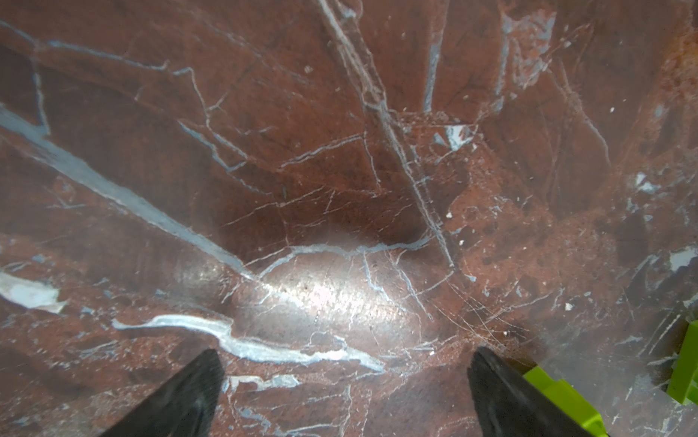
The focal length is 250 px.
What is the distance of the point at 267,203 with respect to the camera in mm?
103

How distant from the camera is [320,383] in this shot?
133mm

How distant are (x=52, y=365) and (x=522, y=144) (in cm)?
22.3

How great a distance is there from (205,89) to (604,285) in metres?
0.23

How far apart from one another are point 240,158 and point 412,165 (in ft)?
0.23

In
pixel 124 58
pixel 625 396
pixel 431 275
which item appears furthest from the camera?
pixel 625 396

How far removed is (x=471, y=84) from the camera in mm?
104

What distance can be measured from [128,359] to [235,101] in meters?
0.11

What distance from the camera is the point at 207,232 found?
0.10 meters

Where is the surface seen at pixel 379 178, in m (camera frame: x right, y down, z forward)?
(0.013, -0.016, 0.108)

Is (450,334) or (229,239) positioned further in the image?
(450,334)

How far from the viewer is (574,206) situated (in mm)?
131

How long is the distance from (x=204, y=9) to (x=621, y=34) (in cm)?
16.6

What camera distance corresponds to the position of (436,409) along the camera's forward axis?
0.15m

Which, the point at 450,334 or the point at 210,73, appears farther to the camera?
the point at 450,334

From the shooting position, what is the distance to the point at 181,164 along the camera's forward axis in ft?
0.31

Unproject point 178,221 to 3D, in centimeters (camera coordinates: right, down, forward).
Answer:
(-6.7, 0.1, 9.9)

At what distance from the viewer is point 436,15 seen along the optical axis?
0.10m

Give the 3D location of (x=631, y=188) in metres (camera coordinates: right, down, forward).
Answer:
(0.148, -0.015, 0.134)

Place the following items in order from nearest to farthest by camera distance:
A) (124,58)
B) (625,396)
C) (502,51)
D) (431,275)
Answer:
1. (124,58)
2. (502,51)
3. (431,275)
4. (625,396)

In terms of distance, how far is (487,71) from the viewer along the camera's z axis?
0.341ft

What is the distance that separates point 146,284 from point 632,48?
22.8 centimetres
